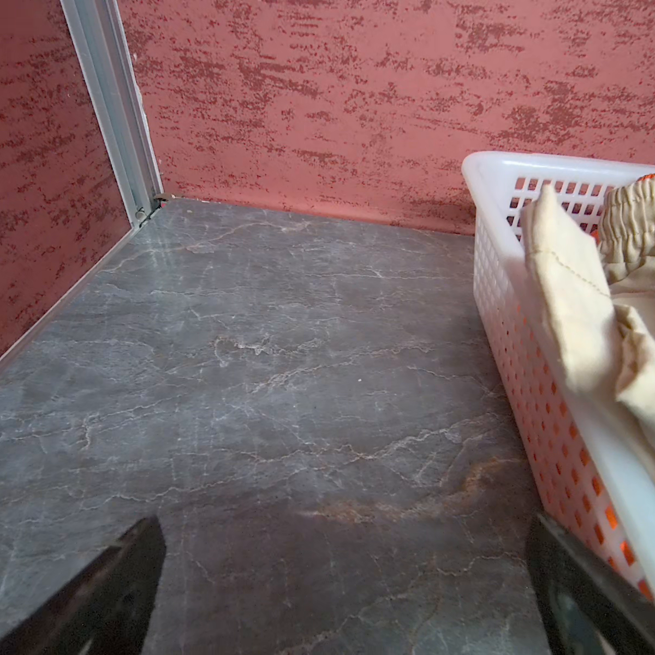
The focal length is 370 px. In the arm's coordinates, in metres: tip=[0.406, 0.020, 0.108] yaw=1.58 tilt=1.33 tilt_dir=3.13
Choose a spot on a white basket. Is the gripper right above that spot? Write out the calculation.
White basket: at (582, 487)
Going straight down, the gripper lands at: (322, 634)
Gap right in the image ~ 0.102 m
Gap up in the image ~ 0.034 m
Image right, in the arm's axes = (cos(yaw), sin(yaw)) = (cos(1.58), sin(1.58)) = (-0.009, 1.000)
Image up, in the arm's axes = (-sin(yaw), cos(yaw)) = (-1.000, -0.009)
Move = gap right * image right + gap up * image up = 0.102 * (-0.009, 1.000) + 0.034 * (-1.000, -0.009) = (-0.035, 0.102) m
Target = tip + move = (0.406, 0.020) + (-0.035, 0.102) = (0.371, 0.122) m
Distance to move = sqrt((-0.035)**2 + 0.102**2) = 0.108 m
Lined up (within 0.02 m)? 0.108 >= 0.02, so no
